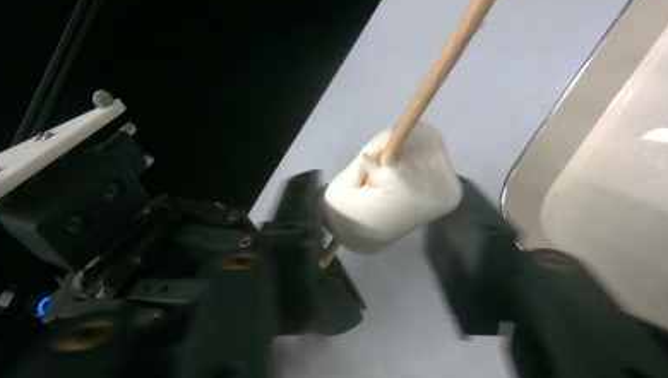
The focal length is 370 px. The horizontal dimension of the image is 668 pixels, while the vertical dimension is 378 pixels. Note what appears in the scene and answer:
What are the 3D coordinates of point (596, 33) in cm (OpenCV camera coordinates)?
(12.3, -7.3, 17.0)

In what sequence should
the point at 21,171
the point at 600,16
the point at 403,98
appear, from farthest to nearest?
the point at 403,98 > the point at 600,16 > the point at 21,171

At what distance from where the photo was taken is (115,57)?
0.864 metres

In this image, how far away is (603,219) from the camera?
13.4cm

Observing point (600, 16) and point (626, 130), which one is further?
point (600, 16)

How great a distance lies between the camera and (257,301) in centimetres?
5.7

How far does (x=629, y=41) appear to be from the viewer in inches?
5.67

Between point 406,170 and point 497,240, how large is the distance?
2.2 centimetres

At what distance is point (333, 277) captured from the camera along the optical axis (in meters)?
0.111

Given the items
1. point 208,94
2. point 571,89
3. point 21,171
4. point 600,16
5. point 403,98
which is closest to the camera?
point 21,171

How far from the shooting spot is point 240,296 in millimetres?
58

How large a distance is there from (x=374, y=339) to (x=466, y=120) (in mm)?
136

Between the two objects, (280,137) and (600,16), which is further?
(280,137)

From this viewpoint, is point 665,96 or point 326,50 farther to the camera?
point 326,50

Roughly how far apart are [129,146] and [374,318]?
0.154 metres

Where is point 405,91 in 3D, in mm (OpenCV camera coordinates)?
(55, -76, 286)

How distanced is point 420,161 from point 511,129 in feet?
0.464

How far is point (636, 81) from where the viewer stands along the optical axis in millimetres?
145

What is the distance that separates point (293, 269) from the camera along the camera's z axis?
0.228ft

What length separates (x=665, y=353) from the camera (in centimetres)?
5.0

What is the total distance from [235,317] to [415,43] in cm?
29.9

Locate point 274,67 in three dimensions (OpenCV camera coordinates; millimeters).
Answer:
(-153, -316, 962)

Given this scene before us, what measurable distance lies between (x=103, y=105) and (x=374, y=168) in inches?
4.85
